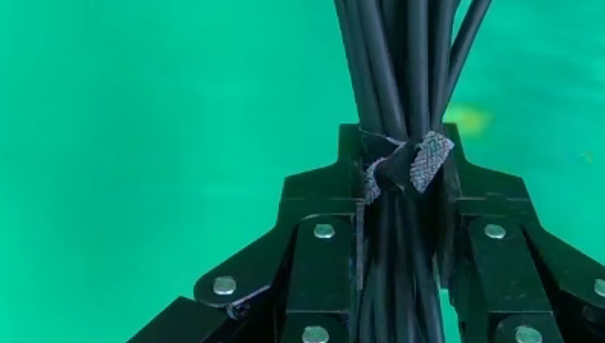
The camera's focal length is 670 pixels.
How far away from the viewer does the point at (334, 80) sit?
26.5 cm from the camera.
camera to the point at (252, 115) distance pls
It's roughly 28.1 cm from the lens.
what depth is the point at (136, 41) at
29.3 cm from the camera.
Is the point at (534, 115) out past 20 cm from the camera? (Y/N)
Y
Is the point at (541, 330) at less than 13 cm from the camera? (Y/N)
Y
